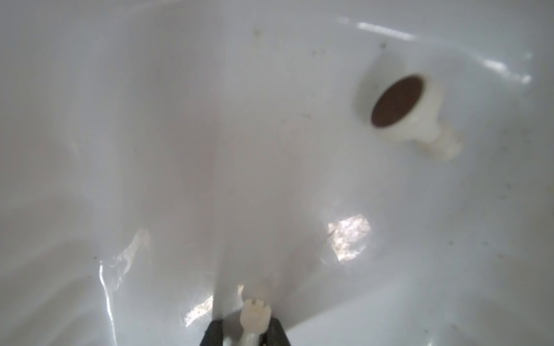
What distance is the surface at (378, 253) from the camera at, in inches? approximately 3.3 in
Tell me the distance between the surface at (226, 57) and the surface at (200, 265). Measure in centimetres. approximately 6.5 cm
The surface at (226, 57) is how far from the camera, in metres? approximately 0.063 m
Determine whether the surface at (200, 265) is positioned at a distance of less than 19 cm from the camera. yes
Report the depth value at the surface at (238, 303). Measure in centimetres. approximately 8.6 cm
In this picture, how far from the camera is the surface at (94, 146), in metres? approximately 0.065 m
